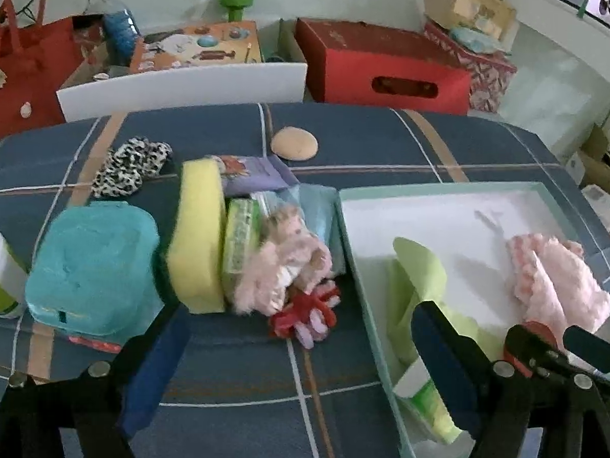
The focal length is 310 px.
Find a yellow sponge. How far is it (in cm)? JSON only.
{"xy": [198, 237], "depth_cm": 17.6}
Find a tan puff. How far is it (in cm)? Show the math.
Location: (294, 143)
Edge pixels: (271, 139), (318, 149)
Size in pixels = √((318 − 271)² + (149 − 139)²) = 48 px
Actual size ≈ 5.2 cm
Depth = focal length × actual size / size in pixels = 310 × 5.2 / 48 = 33.6 cm
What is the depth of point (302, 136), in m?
0.341
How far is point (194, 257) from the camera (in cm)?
16.7
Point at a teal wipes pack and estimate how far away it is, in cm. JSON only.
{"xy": [93, 263], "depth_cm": 13.9}
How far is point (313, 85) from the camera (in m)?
0.550
